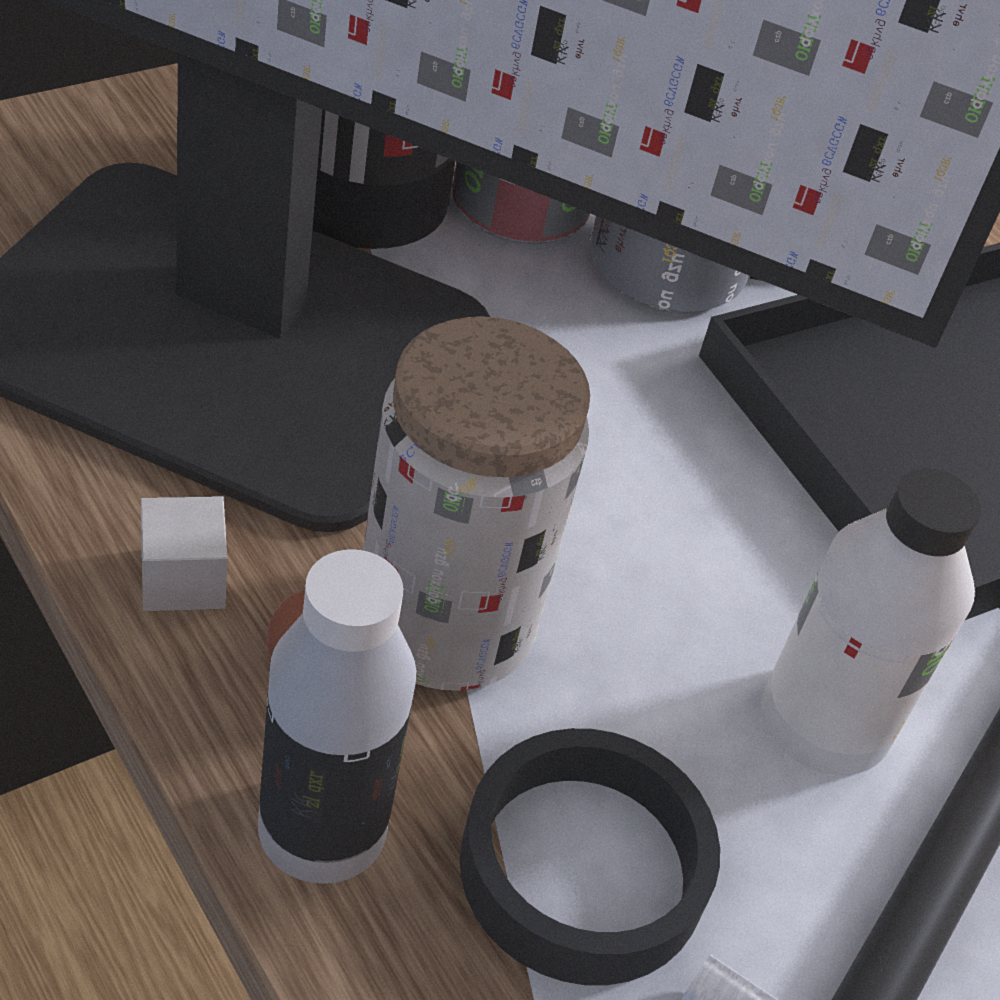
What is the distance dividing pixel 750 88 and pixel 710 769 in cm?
26.2

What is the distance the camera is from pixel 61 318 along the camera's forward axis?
75.6cm

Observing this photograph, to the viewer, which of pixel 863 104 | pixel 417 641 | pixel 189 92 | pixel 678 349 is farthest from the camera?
pixel 678 349

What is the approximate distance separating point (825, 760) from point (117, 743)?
0.912 ft

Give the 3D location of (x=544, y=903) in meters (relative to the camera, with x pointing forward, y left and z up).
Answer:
(0.606, -0.016, -0.147)

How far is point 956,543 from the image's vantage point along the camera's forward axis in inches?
22.82

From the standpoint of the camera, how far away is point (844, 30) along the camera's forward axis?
0.547 m

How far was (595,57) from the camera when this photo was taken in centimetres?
59.1

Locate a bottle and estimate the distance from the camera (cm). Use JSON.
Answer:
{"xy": [874, 627], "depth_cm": 59.8}

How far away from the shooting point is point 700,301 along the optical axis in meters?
0.828

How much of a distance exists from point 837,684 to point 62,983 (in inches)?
40.42

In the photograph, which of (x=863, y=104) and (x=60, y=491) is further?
(x=60, y=491)

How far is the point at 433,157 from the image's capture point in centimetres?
81.0

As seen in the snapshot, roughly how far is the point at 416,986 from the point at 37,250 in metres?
0.400

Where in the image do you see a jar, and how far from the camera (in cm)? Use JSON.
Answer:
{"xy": [476, 491], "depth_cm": 57.1}

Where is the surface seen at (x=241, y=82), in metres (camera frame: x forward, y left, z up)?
(0.678, 0.105, 0.170)

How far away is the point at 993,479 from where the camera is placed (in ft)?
2.582

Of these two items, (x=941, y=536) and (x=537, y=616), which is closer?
(x=941, y=536)

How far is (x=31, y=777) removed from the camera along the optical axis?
1565mm
